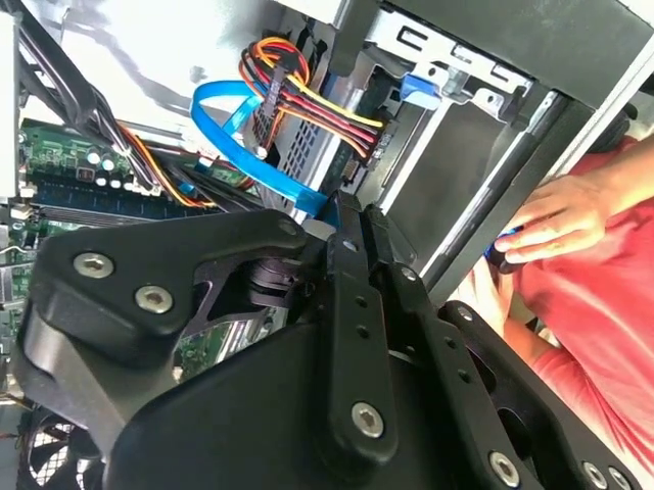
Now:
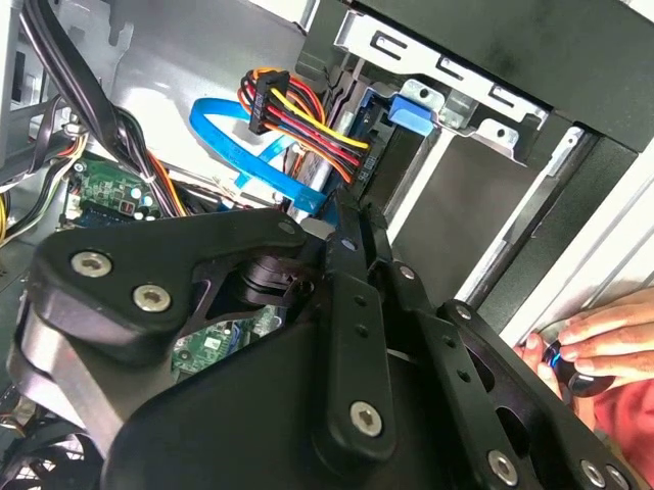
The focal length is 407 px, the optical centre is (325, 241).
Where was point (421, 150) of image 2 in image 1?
[423, 118]
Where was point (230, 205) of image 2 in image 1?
[208, 164]
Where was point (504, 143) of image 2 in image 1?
[492, 106]
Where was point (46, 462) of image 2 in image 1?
[59, 425]
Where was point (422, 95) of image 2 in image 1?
[430, 73]
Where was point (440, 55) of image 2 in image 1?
[455, 43]
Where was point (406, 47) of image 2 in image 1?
[427, 39]
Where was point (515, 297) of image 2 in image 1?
[494, 231]
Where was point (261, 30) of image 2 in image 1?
out of view
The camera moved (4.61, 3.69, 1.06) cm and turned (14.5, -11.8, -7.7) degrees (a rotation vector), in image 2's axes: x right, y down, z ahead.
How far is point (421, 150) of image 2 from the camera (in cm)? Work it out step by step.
In image 1: (423, 118)
Lens distortion: small
Without the rotation = (423, 118) rotated by (-14.5, 11.8, 7.7) degrees = (521, 240)
Disparity in x = 521 - 421 = 100 px
Pixels from centre = 521 - 325 = 196 px
Depth = (focal length * move right - pixels from centre * move ahead) / disparity = (407 * 4.61 - 196 * 1.06) / 100 = (1876.27 - 207.76) / 100 = 1668.51 / 100 = 16.7 cm
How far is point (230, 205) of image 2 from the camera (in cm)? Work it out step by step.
In image 1: (208, 164)
Lens distortion: small
Without the rotation = (208, 164) rotated by (-14.5, 11.8, 7.7) degrees = (300, 260)
Disparity in x = 300 - 230 = 70 px
Pixels from centre = 300 - 325 = -25 px
Depth = (focal length * move right - pixels from centre * move ahead) / disparity = (407 * 4.61 - (-25) * 1.06) / 70 = (1876.27 - (-26.5)) / 70 = 1902.77 / 70 = 27.2 cm
